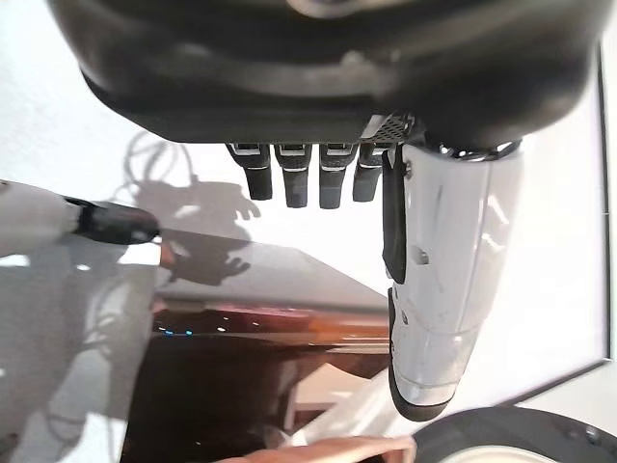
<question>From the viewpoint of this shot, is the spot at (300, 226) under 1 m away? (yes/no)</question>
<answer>Yes.</answer>
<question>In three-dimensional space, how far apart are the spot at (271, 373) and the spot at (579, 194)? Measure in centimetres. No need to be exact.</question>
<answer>Around 143 cm.</answer>
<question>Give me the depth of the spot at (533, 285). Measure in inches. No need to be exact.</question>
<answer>41 in from the camera.</answer>
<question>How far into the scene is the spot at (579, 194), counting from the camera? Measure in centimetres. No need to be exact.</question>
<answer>It's roughly 120 cm from the lens.</answer>
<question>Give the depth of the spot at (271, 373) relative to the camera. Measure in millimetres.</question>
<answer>About 271 mm.</answer>
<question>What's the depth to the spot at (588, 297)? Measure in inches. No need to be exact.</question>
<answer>It's 48 in away.</answer>
